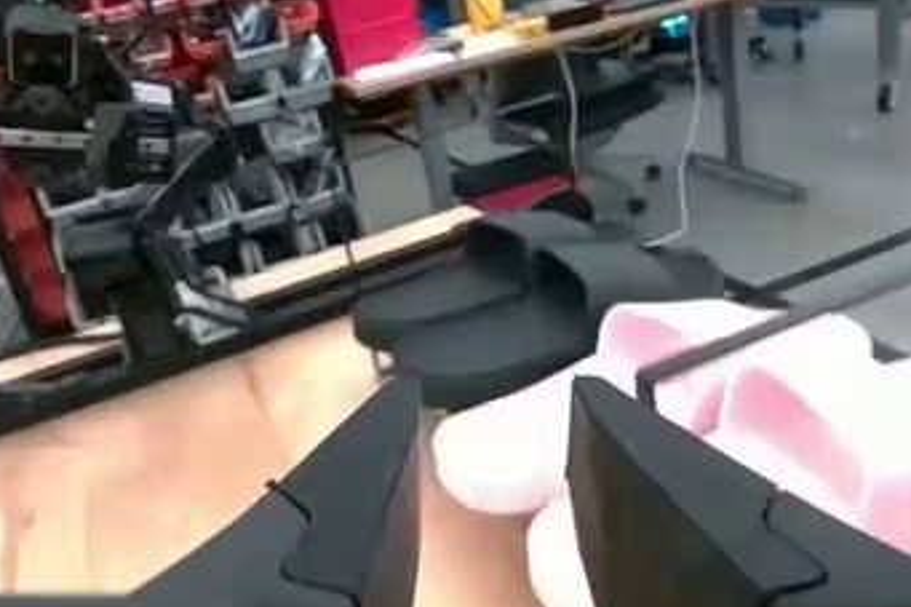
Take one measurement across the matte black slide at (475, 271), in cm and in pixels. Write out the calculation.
True size ≈ 18.0 cm
Endpoints: (369, 347), (557, 214)
Size in pixels = sqrt((557 - 369)^2 + (347 - 214)^2) = 230 px
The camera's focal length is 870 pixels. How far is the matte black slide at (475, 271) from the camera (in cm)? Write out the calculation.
Depth = focal length * true size / size in pixels = 870 * 18.0 / 230 = 68.1 cm
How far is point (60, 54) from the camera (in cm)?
62.1
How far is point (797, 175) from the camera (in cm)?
321.9
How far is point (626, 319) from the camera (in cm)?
49.4
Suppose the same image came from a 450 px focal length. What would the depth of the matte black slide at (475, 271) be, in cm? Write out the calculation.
Depth = focal length * true size / size in pixels = 450 * 18.0 / 230 = 35.2 cm
